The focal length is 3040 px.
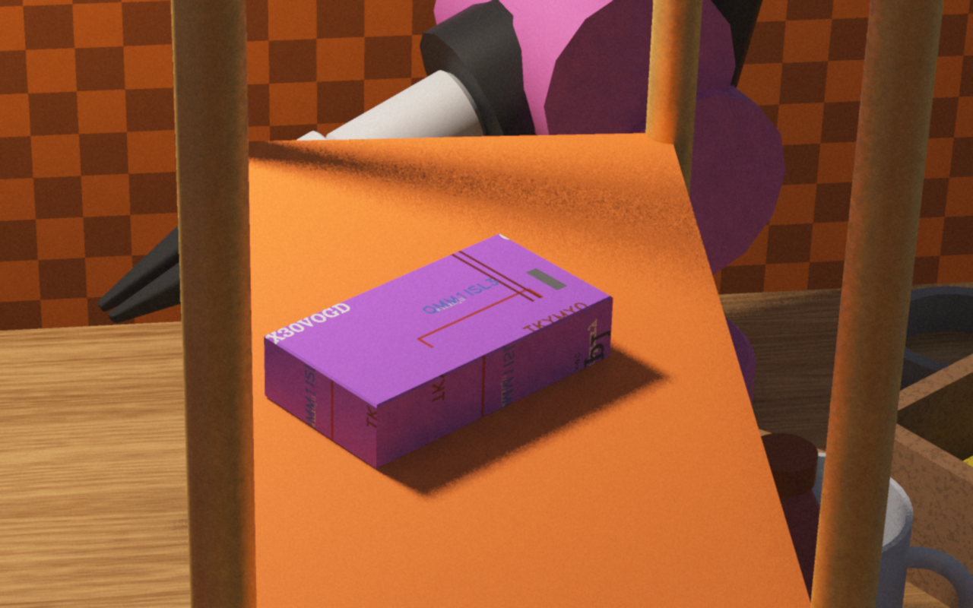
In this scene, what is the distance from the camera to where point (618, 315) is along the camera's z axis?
1.18 metres

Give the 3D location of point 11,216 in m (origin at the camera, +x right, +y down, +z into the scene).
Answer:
(-0.283, -0.052, 1.815)

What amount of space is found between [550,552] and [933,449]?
0.47 metres

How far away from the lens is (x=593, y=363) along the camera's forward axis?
3.760ft

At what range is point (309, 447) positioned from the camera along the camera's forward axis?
3.591 feet

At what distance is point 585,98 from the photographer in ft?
4.79

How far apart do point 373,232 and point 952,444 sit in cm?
43.8

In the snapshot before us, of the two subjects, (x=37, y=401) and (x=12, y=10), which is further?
(x=12, y=10)

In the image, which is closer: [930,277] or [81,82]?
[81,82]

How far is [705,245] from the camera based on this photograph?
5.025ft

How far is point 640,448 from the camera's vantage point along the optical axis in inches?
43.29

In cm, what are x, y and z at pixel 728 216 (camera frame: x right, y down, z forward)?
(12.2, -4.4, 153.0)

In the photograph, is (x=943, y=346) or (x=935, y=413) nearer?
(x=935, y=413)

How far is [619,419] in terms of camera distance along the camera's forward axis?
1.11 metres

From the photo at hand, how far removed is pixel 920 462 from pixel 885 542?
0.05 metres

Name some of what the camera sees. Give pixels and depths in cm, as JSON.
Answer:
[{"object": "box", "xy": [436, 349], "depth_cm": 110.2}]

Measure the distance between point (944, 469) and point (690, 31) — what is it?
0.978ft

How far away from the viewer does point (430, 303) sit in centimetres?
113.0
